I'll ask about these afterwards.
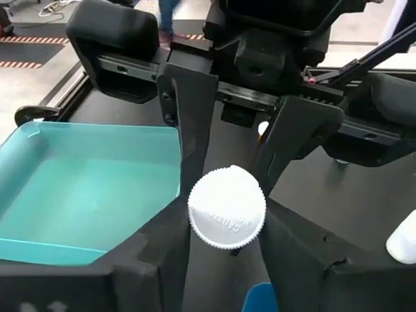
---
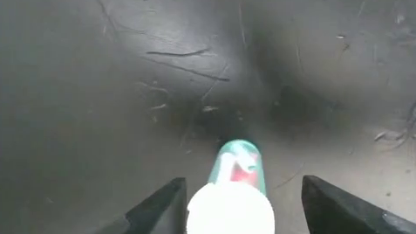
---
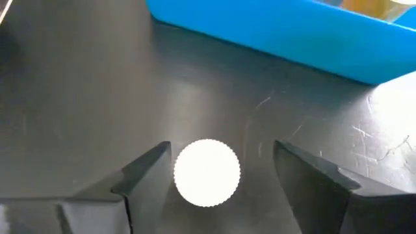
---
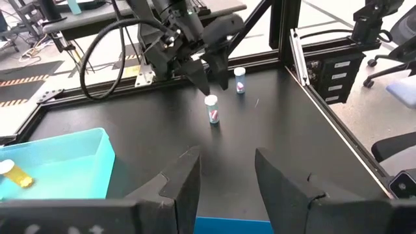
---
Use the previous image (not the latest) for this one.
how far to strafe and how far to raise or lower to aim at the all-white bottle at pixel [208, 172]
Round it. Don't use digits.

Left by one centimetre / down by zero centimetres.

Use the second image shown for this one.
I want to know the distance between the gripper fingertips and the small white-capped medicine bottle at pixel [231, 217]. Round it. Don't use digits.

Two centimetres.

